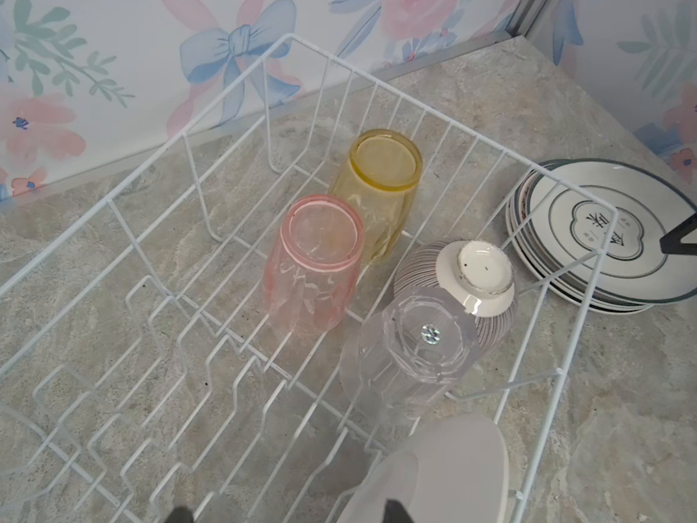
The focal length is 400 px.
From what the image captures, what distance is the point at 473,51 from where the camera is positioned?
686 mm

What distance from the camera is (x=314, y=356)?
365mm

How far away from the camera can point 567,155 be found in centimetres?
59.1

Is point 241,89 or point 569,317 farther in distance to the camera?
point 241,89

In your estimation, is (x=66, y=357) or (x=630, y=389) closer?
(x=66, y=357)

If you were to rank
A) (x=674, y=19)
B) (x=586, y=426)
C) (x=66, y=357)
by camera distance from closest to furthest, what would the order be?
(x=66, y=357), (x=586, y=426), (x=674, y=19)

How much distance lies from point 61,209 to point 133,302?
0.432 feet

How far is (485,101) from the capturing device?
61.2cm

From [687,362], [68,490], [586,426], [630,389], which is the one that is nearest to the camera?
[68,490]

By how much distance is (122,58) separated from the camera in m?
0.38

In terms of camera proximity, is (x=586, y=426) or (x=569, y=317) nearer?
(x=586, y=426)

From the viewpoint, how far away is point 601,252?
34.5 centimetres

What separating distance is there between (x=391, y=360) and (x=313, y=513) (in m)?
0.14

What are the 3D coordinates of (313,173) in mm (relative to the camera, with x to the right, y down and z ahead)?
(-43, -89, 446)

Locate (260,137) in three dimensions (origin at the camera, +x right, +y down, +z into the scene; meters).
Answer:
(-0.111, -0.139, 0.487)

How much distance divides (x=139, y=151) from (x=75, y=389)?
0.27 meters

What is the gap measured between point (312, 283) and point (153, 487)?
19.6 centimetres

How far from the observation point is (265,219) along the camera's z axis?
428 mm

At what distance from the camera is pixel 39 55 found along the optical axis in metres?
0.33

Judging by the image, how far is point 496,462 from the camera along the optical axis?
18.9 cm

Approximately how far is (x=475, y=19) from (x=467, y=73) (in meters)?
0.12

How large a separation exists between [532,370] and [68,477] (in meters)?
0.42

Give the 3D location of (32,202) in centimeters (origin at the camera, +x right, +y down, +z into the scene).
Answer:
(-33.0, -5.9, 37.1)
